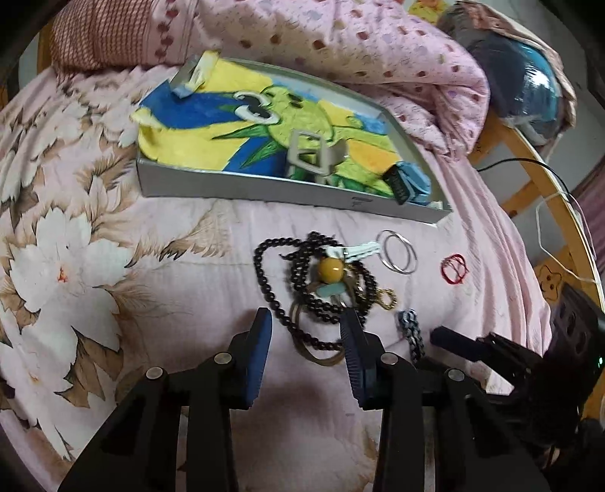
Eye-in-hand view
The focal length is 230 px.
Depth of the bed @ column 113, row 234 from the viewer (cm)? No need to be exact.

Roughly 12 centimetres

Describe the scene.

A black gripper reaches over a bed with a pink floral sheet, where a tangle of beads, rings and bands lies. Behind it is a shallow box with a colorful cartoon picture inside and a few small items on top. Folded patterned bedding and a wooden frame are in the background.

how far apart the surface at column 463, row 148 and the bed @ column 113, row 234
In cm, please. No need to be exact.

Roughly 61 centimetres

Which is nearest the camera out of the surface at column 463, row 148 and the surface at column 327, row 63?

The surface at column 327, row 63

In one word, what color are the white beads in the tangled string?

Black

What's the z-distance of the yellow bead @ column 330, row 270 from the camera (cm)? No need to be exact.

Roughly 16 centimetres

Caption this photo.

A robot gripper hovers near a pile of beaded jewelry on a floral bedsheet.

